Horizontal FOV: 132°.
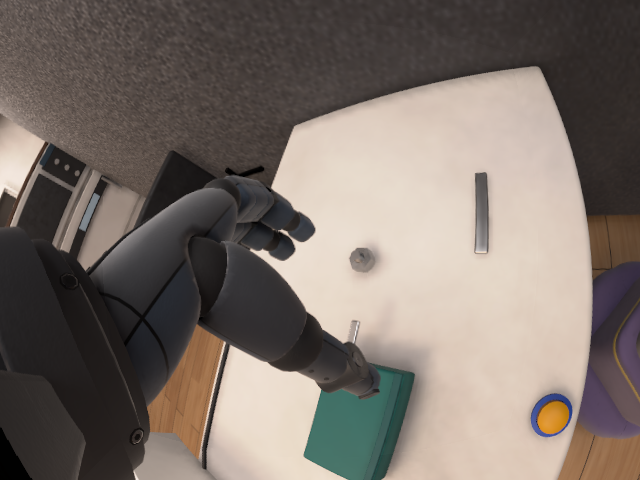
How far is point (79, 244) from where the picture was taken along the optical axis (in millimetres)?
1346

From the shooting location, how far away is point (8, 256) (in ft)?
0.076

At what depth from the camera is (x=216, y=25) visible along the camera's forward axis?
0.450 metres

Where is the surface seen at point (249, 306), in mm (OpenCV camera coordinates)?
(-19, 18, 71)

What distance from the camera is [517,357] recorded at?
0.248 metres

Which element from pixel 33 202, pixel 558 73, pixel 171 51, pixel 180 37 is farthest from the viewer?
pixel 33 202

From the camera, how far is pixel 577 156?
0.491m

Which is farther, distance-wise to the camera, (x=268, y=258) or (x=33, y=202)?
(x=33, y=202)

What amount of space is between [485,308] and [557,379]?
13.4 centimetres

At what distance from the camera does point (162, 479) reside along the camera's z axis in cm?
34.3

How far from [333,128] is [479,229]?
1.426 feet

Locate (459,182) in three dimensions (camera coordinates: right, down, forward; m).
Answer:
(0.215, -0.089, 0.385)

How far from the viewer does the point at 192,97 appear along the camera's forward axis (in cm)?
69.7

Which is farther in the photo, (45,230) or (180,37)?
(45,230)

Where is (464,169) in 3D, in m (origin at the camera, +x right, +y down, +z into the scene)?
(0.227, -0.111, 0.387)

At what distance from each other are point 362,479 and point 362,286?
0.922 ft

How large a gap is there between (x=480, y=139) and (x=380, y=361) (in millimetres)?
382

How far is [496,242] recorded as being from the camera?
31.8cm

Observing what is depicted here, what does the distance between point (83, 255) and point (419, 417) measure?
2034 mm

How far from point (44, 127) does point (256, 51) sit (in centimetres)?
154.4

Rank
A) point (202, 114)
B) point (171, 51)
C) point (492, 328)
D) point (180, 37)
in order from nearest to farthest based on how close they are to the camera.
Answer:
point (492, 328)
point (180, 37)
point (171, 51)
point (202, 114)

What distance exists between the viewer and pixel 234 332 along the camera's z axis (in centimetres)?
7.1
